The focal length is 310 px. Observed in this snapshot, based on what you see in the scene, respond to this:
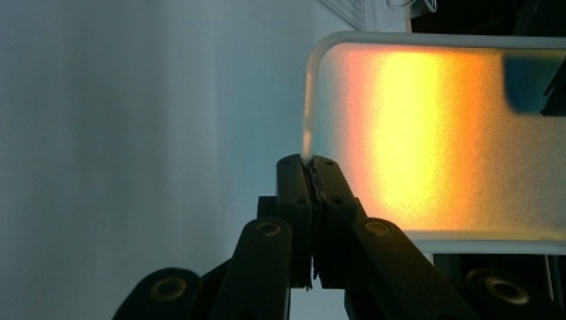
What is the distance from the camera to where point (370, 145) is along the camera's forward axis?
145 mm

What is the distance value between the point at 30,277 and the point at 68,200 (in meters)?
0.03

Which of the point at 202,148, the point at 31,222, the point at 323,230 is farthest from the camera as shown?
the point at 202,148

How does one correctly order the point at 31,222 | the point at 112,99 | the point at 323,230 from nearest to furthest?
the point at 323,230, the point at 31,222, the point at 112,99

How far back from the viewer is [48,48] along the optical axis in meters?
0.12

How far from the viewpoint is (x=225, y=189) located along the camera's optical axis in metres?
0.17

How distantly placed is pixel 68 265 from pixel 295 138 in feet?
0.51

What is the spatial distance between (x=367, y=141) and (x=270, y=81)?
0.311 feet

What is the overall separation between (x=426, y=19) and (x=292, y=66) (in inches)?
56.93

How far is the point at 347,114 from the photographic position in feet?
0.48

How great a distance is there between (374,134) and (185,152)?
94 mm

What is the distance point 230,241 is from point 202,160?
0.05 metres

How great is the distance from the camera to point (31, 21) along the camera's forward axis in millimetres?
114

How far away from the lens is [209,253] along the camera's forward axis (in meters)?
0.16

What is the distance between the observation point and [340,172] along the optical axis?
0.10 metres

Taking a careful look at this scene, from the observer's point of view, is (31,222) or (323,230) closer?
(323,230)

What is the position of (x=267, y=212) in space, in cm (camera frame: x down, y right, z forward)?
(1.5, -0.4, 8.8)

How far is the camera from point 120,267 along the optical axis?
0.13 metres

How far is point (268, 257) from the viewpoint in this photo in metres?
0.06

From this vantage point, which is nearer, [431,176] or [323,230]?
[323,230]

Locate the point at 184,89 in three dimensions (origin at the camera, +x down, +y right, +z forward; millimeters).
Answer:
(-37, -52, 160)

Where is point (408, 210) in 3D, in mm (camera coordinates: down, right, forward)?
(24, 59, 145)

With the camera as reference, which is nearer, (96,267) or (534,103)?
(96,267)
